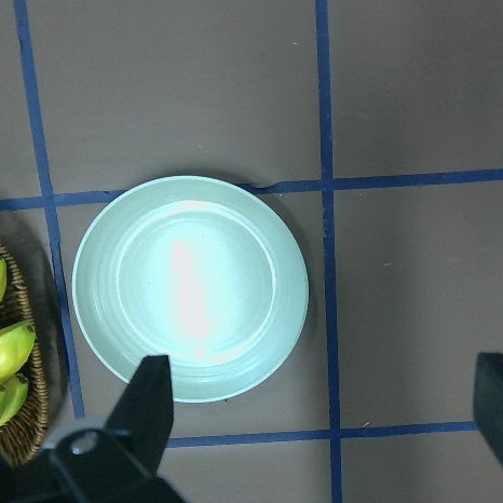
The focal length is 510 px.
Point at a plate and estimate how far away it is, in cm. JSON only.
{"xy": [189, 271], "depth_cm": 43.5}
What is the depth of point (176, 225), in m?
0.425
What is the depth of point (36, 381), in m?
0.423
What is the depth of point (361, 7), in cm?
39.9
